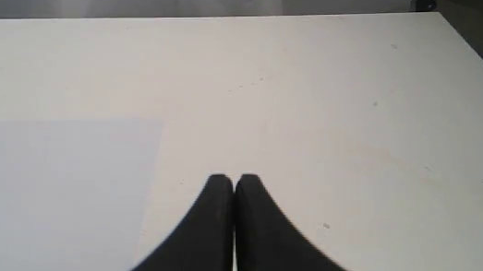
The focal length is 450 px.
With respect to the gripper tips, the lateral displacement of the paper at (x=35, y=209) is 15 centimetres left.
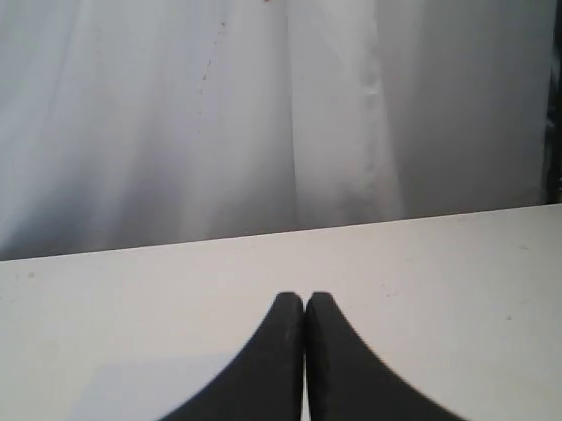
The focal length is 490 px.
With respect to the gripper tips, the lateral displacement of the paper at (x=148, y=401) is 14 centimetres left.
